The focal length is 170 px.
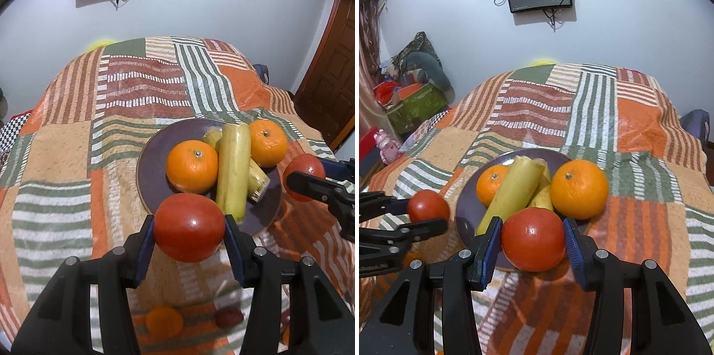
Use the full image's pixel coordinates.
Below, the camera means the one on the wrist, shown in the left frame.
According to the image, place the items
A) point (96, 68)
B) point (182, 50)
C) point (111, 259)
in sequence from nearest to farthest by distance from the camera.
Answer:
point (111, 259) < point (96, 68) < point (182, 50)

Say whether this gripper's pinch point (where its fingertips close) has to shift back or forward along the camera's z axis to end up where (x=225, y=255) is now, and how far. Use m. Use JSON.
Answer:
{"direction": "forward", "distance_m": 0.025}

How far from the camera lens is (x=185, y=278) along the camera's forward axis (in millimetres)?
144

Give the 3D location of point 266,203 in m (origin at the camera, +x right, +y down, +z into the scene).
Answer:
(0.113, 0.034, 0.191)

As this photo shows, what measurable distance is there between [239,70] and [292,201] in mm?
382

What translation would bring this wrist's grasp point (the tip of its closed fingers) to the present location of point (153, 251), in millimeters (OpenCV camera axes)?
(-35, 42, 30)

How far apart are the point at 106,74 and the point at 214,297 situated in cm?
41.1

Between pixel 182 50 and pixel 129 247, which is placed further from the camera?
pixel 182 50

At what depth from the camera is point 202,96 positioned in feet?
1.09

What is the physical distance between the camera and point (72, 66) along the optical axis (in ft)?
0.88

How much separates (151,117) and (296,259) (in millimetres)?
311

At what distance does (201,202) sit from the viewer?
0.335ft

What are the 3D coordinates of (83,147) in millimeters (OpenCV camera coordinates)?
(-153, -48, 238)

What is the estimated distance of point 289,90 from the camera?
1.64 metres

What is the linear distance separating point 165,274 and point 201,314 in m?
0.06

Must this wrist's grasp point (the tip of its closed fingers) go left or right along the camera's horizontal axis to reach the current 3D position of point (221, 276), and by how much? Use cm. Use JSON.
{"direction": "right", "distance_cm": 3.2}

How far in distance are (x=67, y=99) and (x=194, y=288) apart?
1.256ft

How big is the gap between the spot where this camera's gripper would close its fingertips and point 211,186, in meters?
0.06

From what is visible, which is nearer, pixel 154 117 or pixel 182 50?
pixel 154 117

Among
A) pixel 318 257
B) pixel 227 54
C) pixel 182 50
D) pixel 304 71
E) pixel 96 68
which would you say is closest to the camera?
pixel 318 257

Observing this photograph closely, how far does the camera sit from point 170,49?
14.57 inches

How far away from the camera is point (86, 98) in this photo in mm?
276

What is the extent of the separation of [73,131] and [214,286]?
307mm

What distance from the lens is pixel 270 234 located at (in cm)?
17.0

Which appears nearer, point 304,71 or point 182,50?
point 182,50

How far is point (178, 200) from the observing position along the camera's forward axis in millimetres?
104

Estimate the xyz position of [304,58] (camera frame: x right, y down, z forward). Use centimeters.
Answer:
(145.6, -141.7, 116.5)
